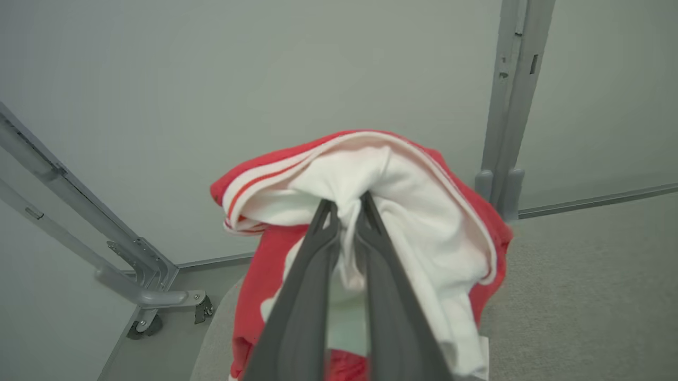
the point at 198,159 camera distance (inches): 23.2
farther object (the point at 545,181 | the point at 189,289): point at 189,289
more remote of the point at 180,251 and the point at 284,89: point at 180,251
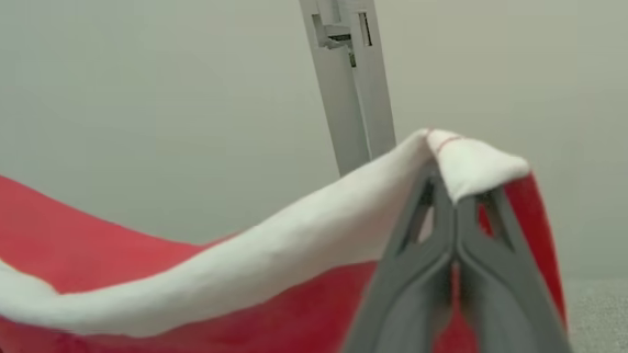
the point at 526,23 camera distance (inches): 19.6
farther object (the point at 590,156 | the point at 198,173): point at 198,173
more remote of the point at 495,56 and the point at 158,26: point at 158,26
